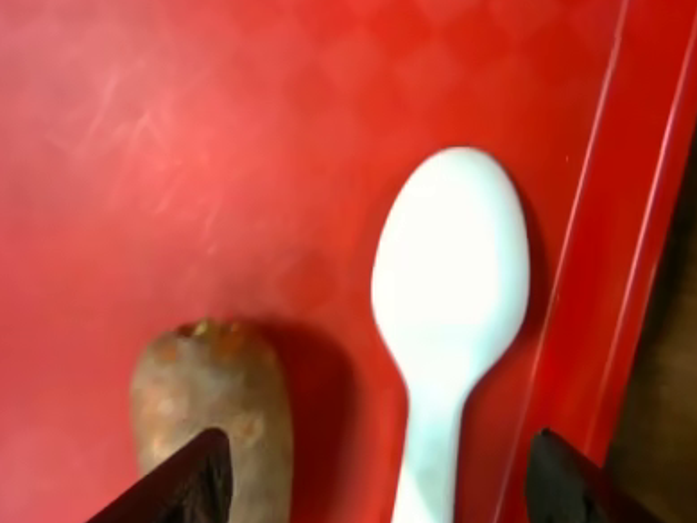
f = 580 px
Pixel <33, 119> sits 0.15 m from the camera.
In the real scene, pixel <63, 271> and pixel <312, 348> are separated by 0.07 m, point to point.
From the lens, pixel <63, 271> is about 0.16 m away.
